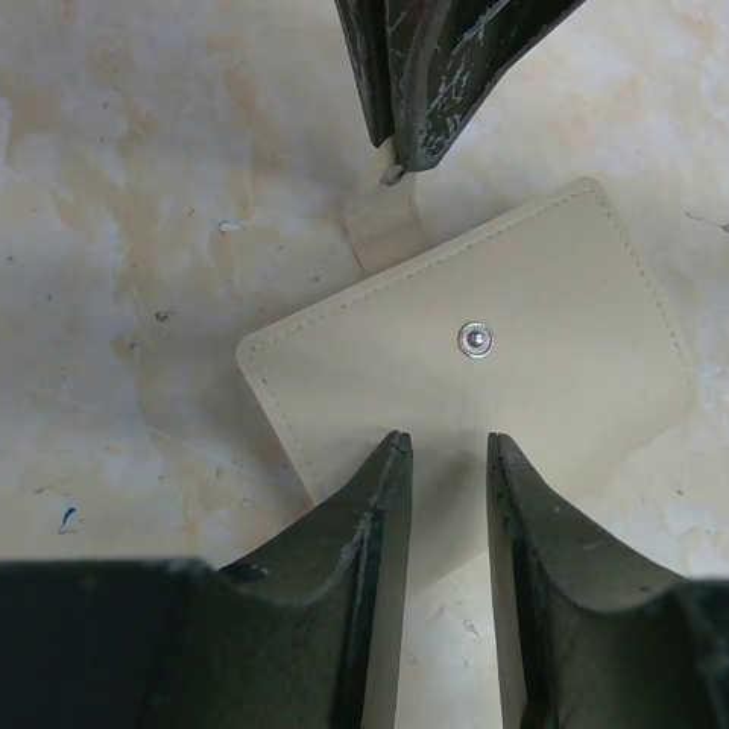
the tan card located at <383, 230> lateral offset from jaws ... Left 1.9 centimetres.
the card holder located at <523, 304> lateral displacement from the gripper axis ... Right 1.9 centimetres.
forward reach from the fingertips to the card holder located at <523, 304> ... 3.8 centimetres.
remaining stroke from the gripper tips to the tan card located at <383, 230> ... 6.9 centimetres.
